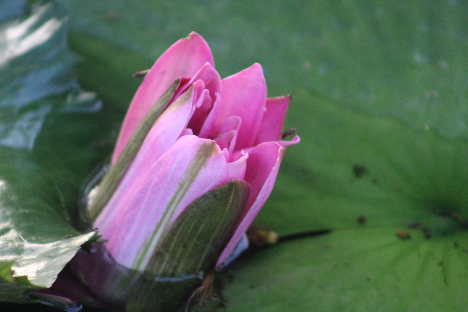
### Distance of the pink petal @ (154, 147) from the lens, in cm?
Depth: 14.1 cm.

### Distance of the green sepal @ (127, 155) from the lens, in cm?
Depth: 15.1 cm.

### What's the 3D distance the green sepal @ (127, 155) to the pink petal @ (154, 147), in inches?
Close to 0.5 in.

